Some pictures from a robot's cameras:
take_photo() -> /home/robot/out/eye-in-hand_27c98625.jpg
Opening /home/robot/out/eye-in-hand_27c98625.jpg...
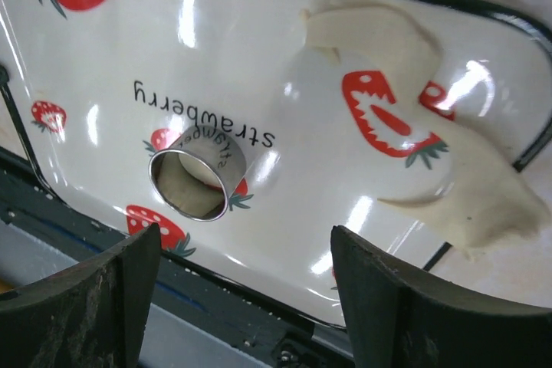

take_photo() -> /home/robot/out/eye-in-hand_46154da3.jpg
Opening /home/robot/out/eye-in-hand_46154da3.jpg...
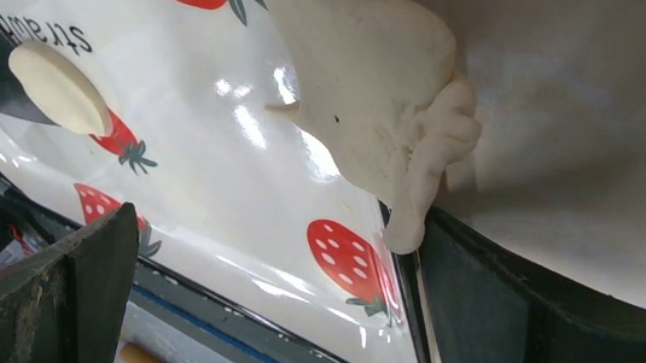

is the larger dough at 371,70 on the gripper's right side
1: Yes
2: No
1
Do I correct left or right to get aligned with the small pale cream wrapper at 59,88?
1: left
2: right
1
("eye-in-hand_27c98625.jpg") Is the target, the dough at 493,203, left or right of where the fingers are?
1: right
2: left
1
